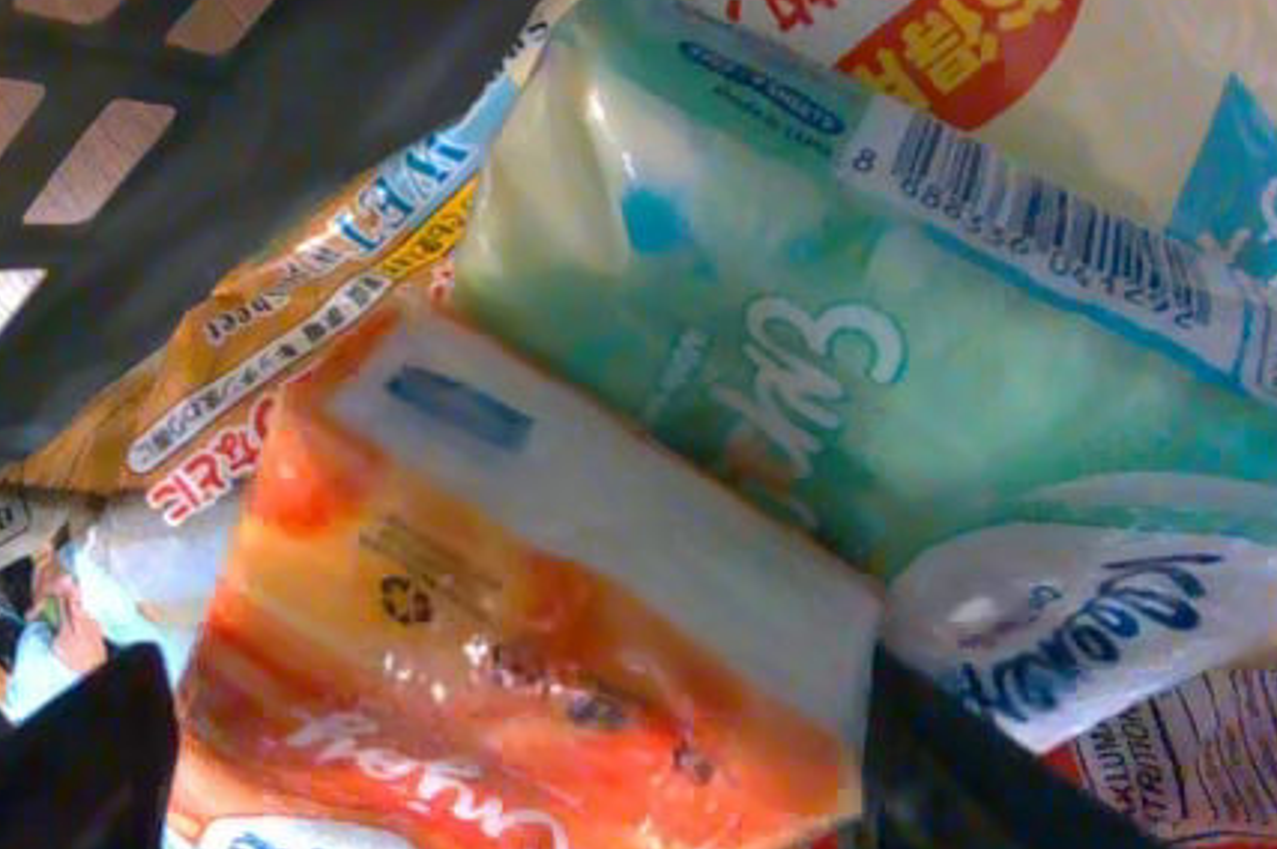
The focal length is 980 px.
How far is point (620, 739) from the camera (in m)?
0.073
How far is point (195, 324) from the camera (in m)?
0.134
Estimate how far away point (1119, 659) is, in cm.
8.1
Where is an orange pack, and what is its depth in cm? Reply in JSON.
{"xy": [533, 590], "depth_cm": 7.4}
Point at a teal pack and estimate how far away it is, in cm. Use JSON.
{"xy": [895, 378], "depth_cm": 7.8}
